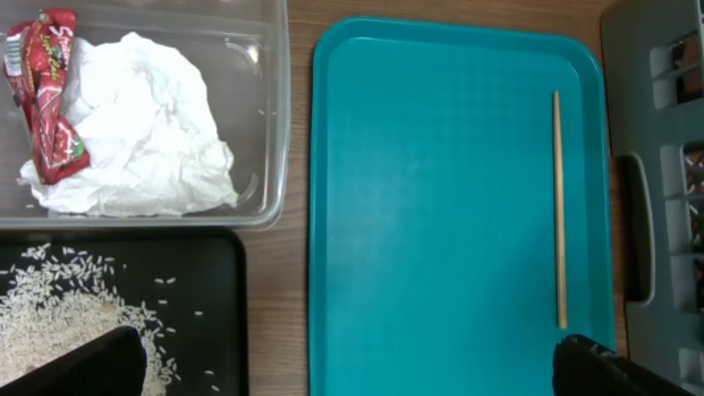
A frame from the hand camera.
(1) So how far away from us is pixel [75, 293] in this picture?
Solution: 34.8 cm
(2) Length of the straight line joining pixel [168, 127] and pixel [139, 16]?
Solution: 10.8 cm
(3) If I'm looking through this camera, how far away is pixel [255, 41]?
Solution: 39.2 cm
